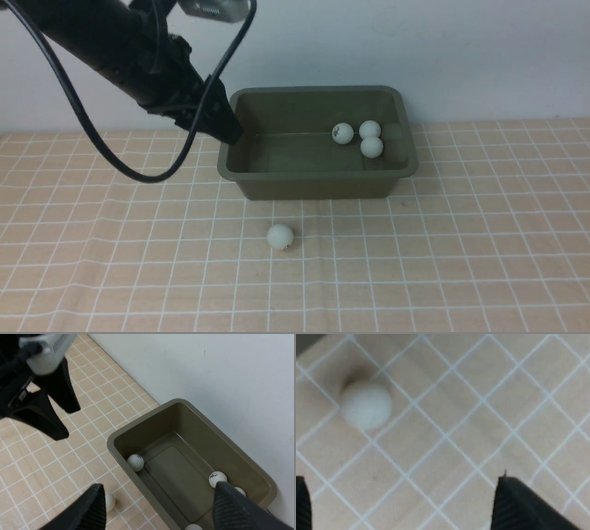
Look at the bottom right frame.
> Is the loose ball at column 367, row 404 small enough across to fit a 80 mm opening?
A) Yes
B) No
A
